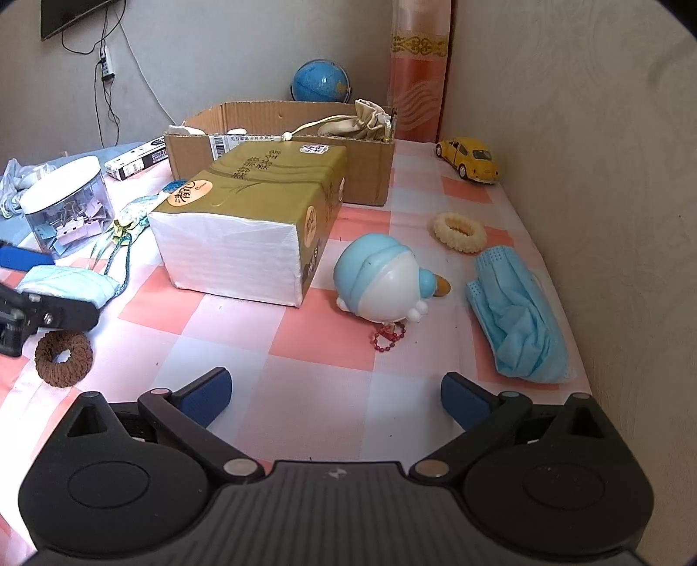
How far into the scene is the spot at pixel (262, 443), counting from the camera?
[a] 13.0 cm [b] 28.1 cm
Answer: [a] 13.0 cm
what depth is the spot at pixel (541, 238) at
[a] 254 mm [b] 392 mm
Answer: [a] 254 mm
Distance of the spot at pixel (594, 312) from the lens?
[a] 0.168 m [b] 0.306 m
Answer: [a] 0.168 m
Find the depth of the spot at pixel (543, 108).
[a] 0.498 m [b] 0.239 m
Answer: [b] 0.239 m
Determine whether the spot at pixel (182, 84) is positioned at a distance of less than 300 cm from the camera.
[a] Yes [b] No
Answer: [a] Yes
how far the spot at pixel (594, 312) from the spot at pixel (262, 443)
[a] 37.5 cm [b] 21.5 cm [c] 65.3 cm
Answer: [b] 21.5 cm
